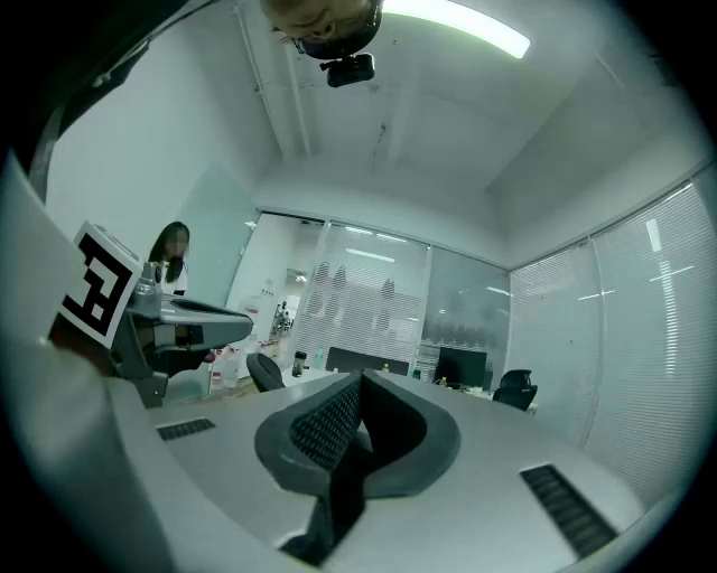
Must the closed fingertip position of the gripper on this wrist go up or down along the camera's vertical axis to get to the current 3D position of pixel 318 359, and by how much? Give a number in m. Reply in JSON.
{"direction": "down", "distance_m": 0.644}

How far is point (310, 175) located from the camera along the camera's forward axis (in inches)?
76.35

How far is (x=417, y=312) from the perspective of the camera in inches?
67.99

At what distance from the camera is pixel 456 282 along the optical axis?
1.799 metres

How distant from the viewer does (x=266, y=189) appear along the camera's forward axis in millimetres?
1860

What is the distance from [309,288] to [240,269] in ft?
2.950

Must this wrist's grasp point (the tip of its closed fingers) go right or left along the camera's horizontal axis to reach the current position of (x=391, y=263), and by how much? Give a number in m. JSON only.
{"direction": "right", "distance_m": 0.321}

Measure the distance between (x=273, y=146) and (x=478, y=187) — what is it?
10.163ft

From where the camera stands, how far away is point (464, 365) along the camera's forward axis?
1490mm

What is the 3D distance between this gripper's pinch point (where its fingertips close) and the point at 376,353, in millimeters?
1639

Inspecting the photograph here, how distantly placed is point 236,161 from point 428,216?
2330 millimetres

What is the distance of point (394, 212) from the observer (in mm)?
1887

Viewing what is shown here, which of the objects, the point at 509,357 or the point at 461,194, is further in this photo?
the point at 461,194

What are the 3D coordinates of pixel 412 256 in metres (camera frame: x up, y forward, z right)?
(0.348, 1.840, 0.562)

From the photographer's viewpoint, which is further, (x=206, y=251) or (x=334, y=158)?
(x=334, y=158)

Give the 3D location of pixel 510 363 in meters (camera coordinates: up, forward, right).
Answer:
(-0.908, 1.552, 1.773)

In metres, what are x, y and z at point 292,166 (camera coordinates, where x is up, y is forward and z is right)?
(1.701, 1.967, -0.974)

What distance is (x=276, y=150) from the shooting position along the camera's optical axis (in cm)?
189.0

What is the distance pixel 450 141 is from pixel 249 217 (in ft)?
8.916

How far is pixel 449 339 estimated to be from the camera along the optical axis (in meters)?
1.683

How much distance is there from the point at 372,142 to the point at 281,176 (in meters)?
1.305

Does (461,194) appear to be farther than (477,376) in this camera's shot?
Yes

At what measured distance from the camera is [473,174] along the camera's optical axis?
6.425ft

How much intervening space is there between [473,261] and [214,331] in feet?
7.587

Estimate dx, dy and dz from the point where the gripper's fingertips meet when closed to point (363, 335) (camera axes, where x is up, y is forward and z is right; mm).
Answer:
(-423, 1554, 15)
